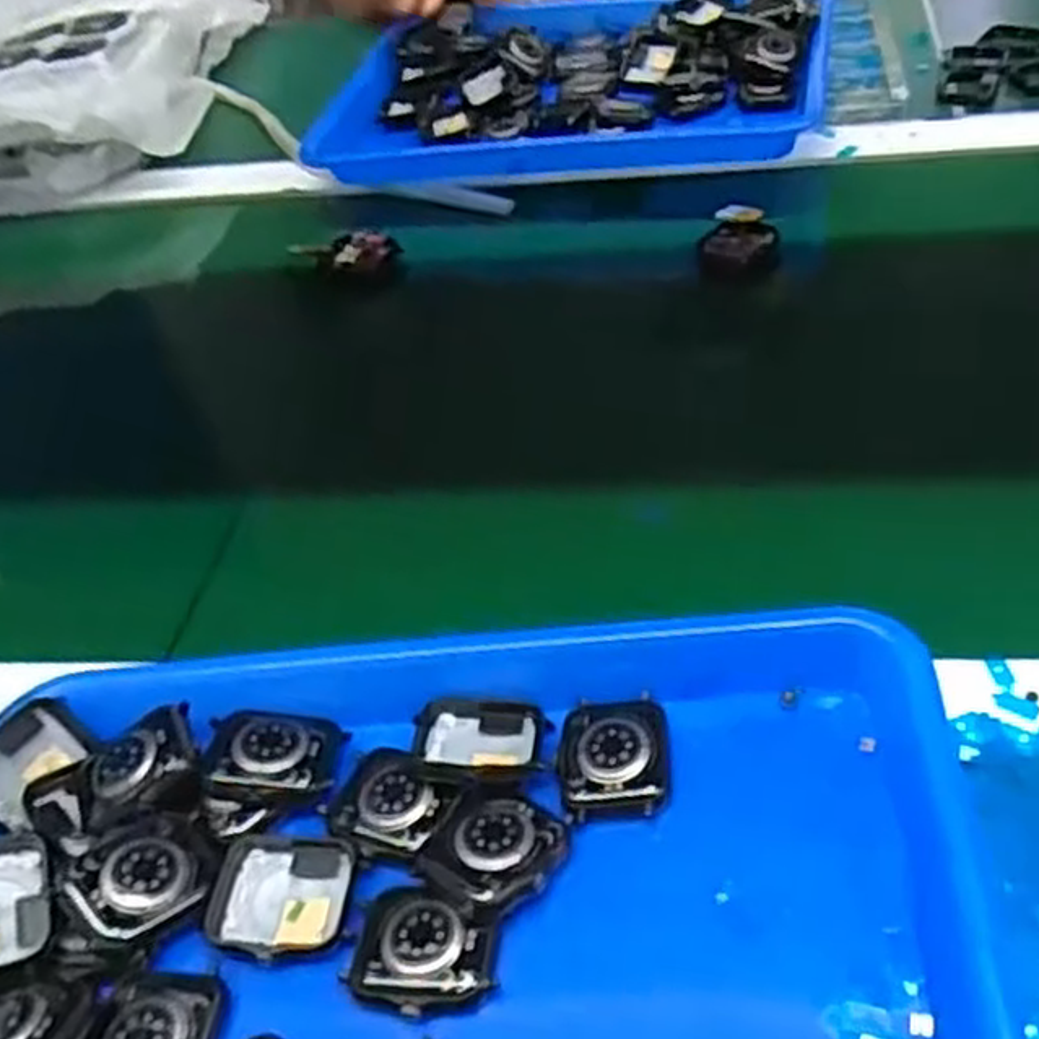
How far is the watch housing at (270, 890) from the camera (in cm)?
35.2
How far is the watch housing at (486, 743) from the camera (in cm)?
38.6
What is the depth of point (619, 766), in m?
0.371
